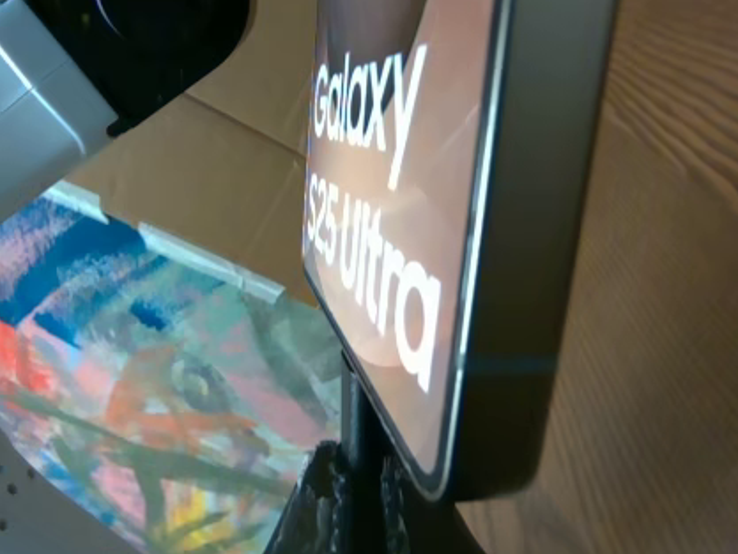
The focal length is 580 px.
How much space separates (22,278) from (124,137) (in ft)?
1.029

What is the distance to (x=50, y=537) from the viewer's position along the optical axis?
0.297m

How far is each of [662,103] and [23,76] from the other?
431mm

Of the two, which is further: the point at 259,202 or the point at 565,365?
the point at 259,202

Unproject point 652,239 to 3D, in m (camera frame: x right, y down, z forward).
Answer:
(0.188, -0.025, 0.387)

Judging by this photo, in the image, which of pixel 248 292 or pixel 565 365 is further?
pixel 248 292

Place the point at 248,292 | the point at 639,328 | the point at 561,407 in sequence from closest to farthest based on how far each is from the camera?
the point at 639,328, the point at 561,407, the point at 248,292

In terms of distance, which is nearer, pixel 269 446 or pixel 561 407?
pixel 561 407

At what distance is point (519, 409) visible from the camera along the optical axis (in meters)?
0.042

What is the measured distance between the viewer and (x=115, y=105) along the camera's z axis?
182 millimetres

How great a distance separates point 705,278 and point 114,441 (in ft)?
3.428

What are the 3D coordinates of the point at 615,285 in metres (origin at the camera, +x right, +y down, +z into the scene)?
(0.168, 0.006, 0.399)

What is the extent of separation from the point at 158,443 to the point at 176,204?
1.655 ft

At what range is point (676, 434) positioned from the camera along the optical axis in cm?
31.0

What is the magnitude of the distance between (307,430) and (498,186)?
1068 millimetres

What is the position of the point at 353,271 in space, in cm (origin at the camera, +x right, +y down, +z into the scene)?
(-0.2, -0.1, 7.5)

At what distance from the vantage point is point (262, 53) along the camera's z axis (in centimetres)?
71.0

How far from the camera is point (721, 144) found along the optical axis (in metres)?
0.371

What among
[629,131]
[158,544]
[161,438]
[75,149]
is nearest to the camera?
[75,149]

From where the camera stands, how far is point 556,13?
0.036 m

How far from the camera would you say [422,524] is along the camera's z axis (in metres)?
0.065

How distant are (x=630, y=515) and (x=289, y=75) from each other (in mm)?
614

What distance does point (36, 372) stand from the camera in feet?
3.220
